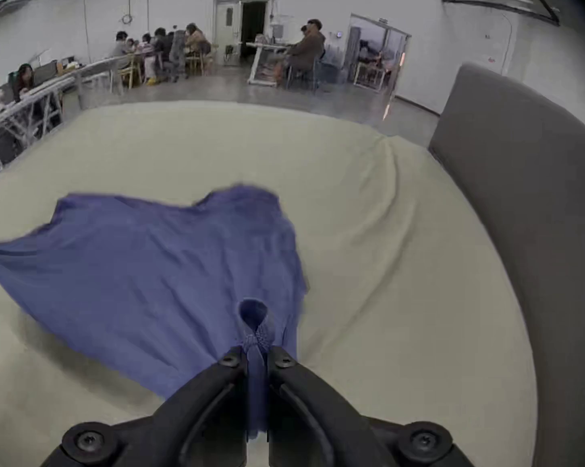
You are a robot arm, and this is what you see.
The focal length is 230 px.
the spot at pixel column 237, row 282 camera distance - 298 millimeters
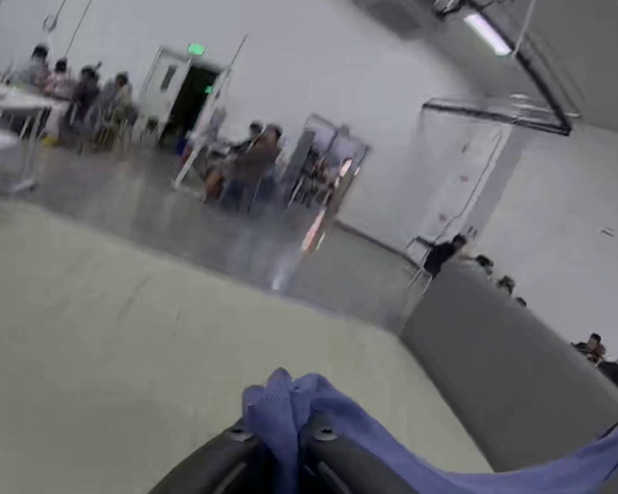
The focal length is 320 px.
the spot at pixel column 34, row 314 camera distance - 566 millimeters
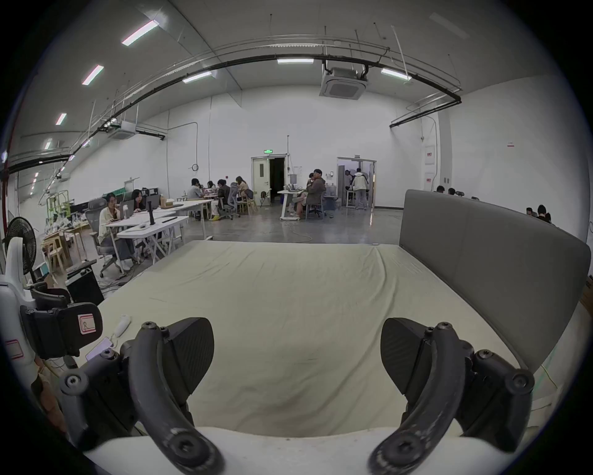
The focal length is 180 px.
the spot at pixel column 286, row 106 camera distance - 5907 millimeters
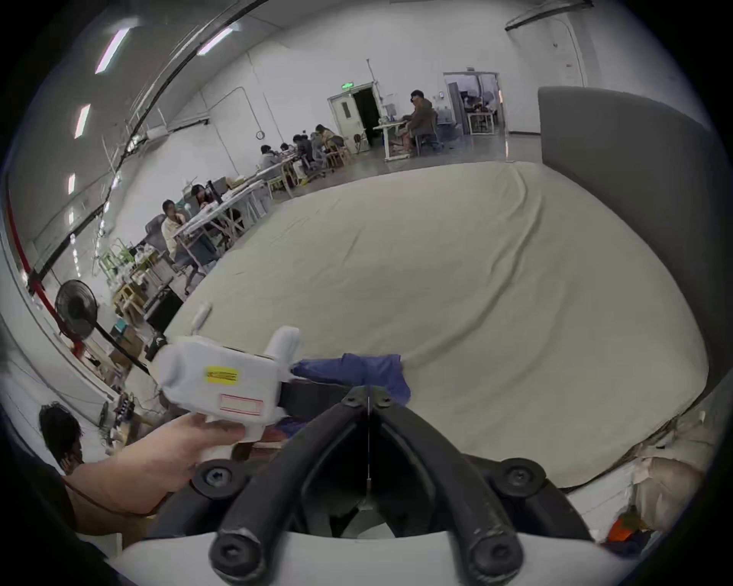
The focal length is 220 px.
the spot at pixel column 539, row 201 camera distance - 591 millimeters
